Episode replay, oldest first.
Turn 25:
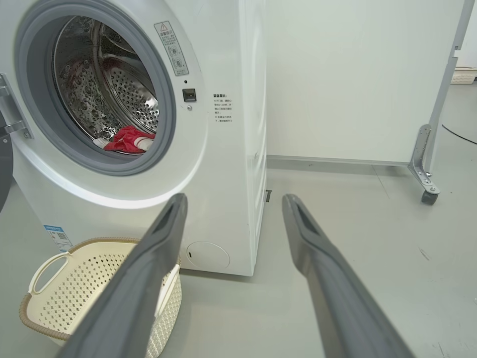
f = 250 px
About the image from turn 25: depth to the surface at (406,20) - 0.75m
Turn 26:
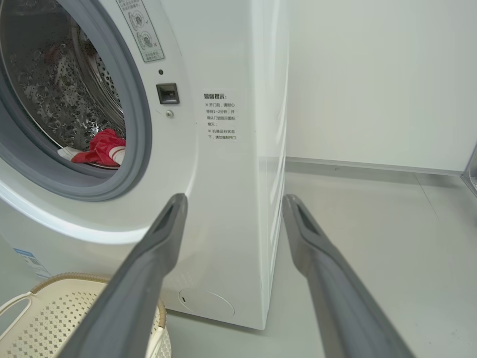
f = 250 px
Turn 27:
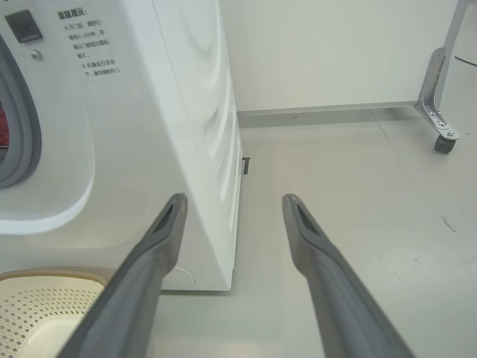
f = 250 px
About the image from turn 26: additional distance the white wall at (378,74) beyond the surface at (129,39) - 0.45m
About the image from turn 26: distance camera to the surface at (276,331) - 0.47m
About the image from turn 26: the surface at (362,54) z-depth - 0.67m
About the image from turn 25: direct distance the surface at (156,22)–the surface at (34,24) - 0.22m
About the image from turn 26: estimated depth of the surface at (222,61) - 0.21m
